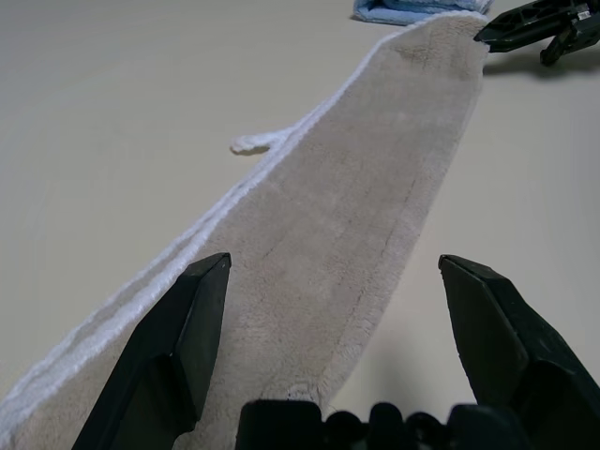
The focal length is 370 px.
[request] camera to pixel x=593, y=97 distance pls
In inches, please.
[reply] 13.8 inches
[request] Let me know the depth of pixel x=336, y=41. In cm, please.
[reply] 45.7 centimetres
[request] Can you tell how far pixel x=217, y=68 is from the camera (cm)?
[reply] 41.2 centimetres
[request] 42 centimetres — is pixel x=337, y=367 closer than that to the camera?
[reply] yes
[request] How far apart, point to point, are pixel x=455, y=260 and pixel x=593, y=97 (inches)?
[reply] 14.0 inches
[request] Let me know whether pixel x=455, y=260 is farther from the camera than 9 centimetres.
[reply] yes
